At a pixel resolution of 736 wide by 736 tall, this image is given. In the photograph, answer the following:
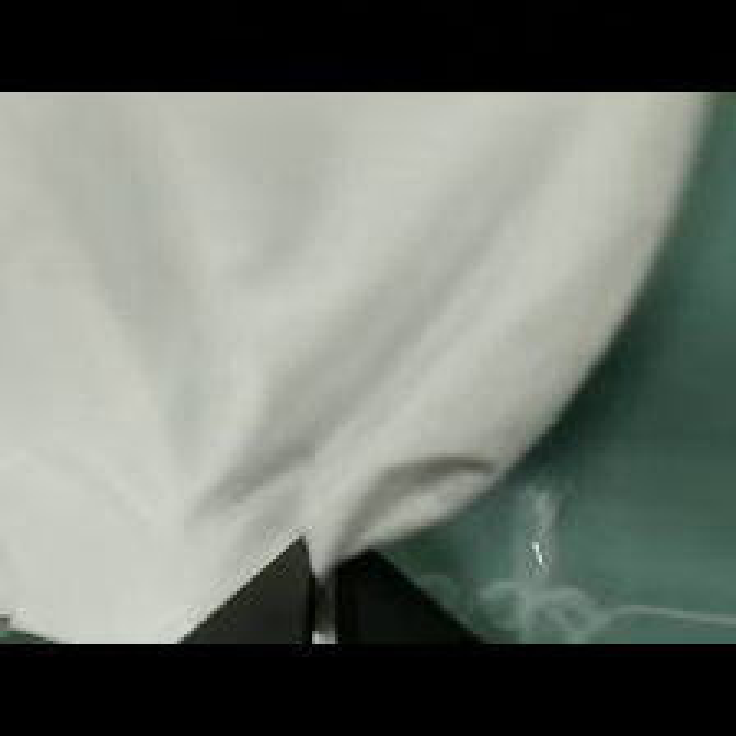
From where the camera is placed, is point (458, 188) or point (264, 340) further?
point (264, 340)

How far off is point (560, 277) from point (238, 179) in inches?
3.01

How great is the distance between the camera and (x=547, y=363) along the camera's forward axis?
0.14 metres

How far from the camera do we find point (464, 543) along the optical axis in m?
0.18

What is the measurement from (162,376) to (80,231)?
0.04 metres

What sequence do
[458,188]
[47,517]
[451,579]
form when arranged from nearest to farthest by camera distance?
[458,188] < [451,579] < [47,517]

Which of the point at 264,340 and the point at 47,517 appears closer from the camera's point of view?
the point at 264,340

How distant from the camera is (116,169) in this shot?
189mm

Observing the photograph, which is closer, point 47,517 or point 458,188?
point 458,188

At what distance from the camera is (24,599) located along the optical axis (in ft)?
0.88

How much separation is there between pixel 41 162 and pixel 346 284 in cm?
9.5

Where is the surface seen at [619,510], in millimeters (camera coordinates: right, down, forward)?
(59, 20, 148)

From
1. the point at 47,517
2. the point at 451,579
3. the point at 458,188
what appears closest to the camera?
the point at 458,188

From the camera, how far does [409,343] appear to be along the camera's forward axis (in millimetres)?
158

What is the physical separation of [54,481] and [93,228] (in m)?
0.09

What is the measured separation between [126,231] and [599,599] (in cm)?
14.5

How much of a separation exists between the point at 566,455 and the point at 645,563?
2.6cm

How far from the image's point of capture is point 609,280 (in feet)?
0.41

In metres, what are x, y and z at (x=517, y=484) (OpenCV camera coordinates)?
(0.042, 0.016, 0.161)

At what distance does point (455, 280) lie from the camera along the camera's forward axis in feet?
0.47

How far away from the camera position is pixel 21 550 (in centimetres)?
26.0

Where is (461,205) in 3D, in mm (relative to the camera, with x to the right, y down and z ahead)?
(26, -37, 136)

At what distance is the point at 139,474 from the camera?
23.3cm
